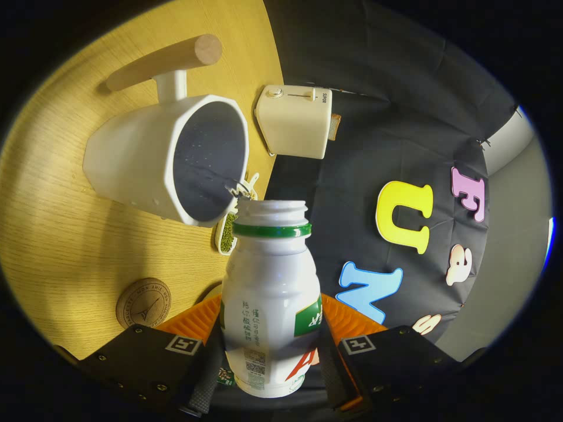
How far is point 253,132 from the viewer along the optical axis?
384mm

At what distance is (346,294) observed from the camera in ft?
2.066

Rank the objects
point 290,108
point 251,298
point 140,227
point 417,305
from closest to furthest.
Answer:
1. point 251,298
2. point 140,227
3. point 290,108
4. point 417,305

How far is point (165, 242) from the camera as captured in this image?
7.94 inches

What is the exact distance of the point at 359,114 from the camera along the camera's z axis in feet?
2.504

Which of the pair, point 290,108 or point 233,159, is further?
point 290,108

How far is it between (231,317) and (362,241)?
0.671m

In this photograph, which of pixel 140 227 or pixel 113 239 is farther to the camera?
pixel 140 227

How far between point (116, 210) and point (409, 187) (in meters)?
0.902

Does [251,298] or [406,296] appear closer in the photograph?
[251,298]

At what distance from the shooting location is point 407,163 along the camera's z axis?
70.7 centimetres

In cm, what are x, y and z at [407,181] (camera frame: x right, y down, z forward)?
(54.6, -15.2, 69.4)

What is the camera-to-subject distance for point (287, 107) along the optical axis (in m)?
0.339

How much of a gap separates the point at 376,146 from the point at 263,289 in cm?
85.9

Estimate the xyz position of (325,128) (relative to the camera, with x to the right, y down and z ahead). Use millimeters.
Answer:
(93, -196, 359)

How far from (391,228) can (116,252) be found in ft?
2.604

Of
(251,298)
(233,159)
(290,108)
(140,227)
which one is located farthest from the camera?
(290,108)

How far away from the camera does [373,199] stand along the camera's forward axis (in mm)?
688

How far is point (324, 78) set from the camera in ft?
2.414

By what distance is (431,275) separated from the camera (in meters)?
0.613

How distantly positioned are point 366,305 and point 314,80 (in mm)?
1214

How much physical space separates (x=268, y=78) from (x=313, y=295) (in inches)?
21.26

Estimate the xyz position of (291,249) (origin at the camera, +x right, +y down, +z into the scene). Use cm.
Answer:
(0.5, 2.0, 8.5)
